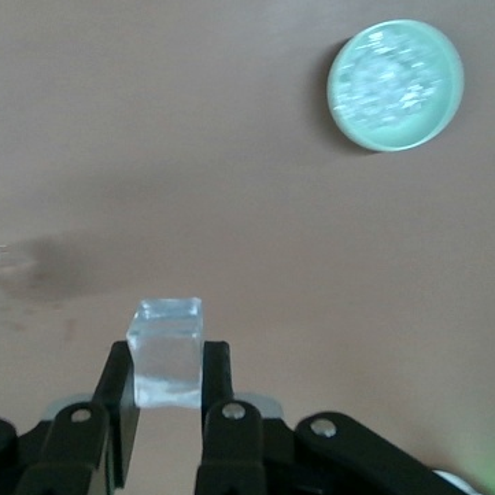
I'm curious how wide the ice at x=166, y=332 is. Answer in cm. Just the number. 2.0
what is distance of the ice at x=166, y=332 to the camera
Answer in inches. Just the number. 5.9
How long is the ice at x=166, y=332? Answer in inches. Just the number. 1.2
